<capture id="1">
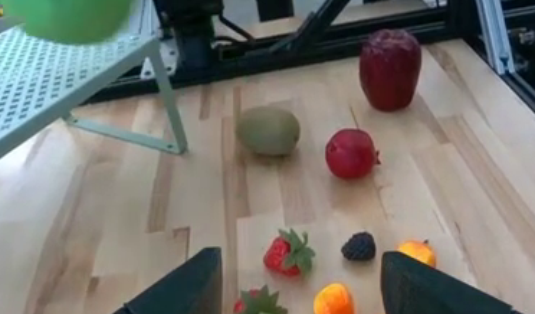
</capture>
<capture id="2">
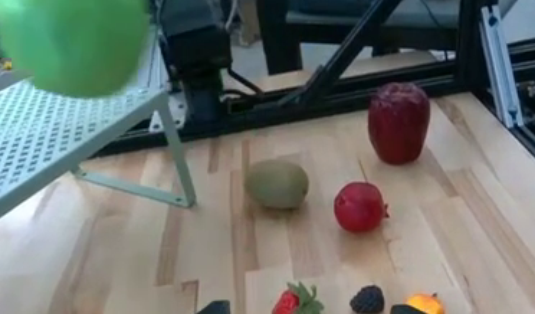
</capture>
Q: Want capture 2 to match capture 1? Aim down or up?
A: down
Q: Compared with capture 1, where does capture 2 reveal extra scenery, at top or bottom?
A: top
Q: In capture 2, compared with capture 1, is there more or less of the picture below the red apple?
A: less
